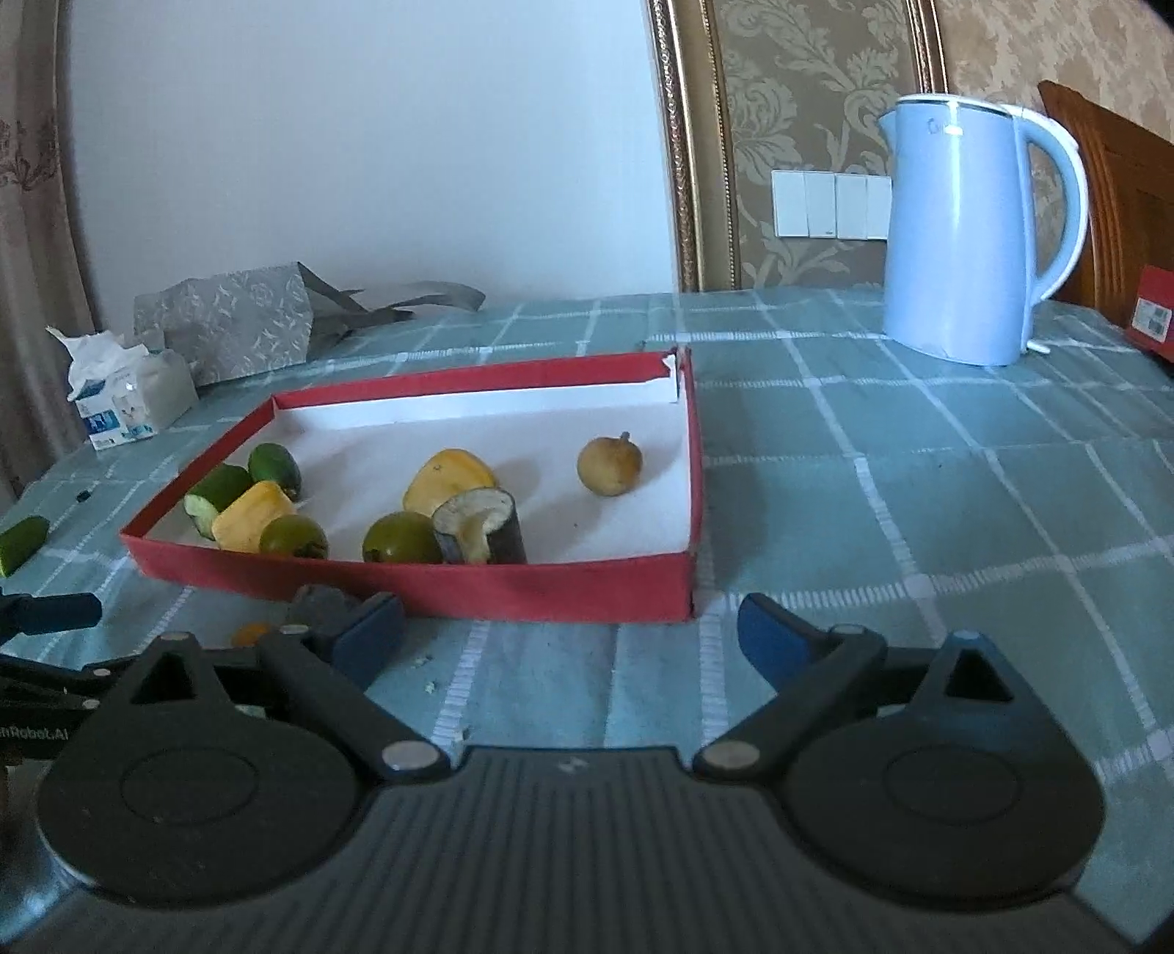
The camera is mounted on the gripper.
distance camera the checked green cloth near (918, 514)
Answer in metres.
Looks like 0.229 metres.
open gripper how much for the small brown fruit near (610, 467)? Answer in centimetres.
Close to 3.2 centimetres.
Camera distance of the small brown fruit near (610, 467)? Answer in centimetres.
Roughly 26.0 centimetres from the viewpoint.
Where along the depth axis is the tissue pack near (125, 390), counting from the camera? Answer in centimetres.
Depth: 43.9 centimetres.
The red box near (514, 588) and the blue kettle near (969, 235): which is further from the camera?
The more distant is the blue kettle.
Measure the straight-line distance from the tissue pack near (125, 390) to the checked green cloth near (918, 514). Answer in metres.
Close to 0.686 metres.
